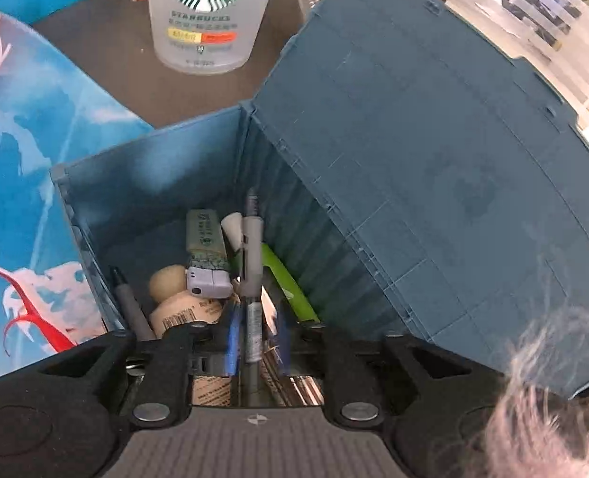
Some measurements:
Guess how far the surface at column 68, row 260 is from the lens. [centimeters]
about 20.9 centimeters

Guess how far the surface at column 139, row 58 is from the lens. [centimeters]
about 32.6 centimeters

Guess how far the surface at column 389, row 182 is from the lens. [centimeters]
about 14.5 centimeters

